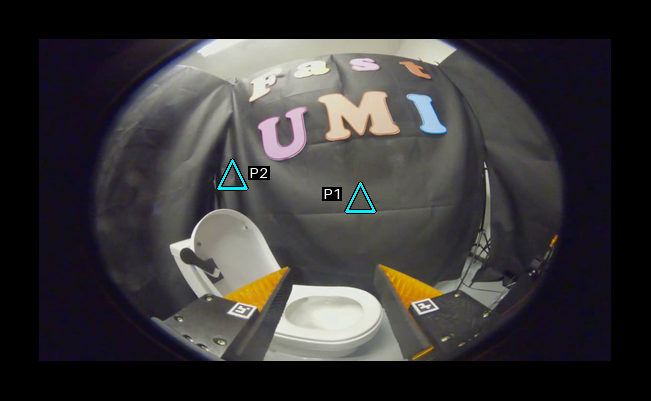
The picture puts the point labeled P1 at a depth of 73.8 centimetres.
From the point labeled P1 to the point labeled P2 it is 76.9 centimetres.
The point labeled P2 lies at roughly 86.2 centimetres from the camera.
